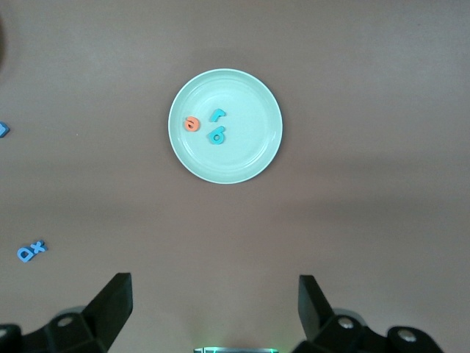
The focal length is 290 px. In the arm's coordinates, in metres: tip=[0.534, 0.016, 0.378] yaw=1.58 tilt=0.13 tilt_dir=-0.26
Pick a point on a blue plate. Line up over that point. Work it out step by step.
Blue plate: pixel (250, 136)
Where the gripper would land: (235, 160)
Gap right in the image ≈ 0.027 m
Gap up in the image ≈ 0.044 m
Image right, in the arm's axes = (cos(yaw), sin(yaw)) = (cos(1.58), sin(1.58)) = (-0.009, 1.000)
Image up, in the arm's axes = (-sin(yaw), cos(yaw)) = (-1.000, -0.009)
Move = gap right * image right + gap up * image up = 0.027 * (-0.009, 1.000) + 0.044 * (-1.000, -0.009) = (-0.044, 0.027) m
New position = tip + move = (0.534, 0.016) + (-0.044, 0.027) = (0.490, 0.043) m
Length of the move = sqrt((-0.044)^2 + 0.027^2) = 0.052 m
Lined up to begin with (within 0.02 m)? 0.052 >= 0.02, so no
